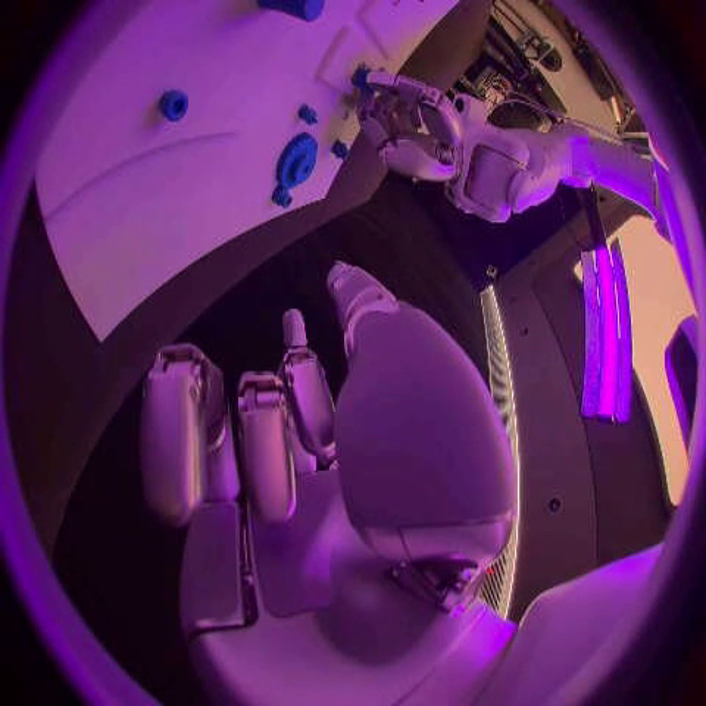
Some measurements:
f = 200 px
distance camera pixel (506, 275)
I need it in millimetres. 2251 millimetres
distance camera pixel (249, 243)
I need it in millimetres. 255 millimetres
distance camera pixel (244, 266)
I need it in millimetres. 286 millimetres
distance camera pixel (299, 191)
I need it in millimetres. 258 millimetres
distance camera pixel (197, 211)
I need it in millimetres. 125 millimetres
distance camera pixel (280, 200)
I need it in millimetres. 211 millimetres
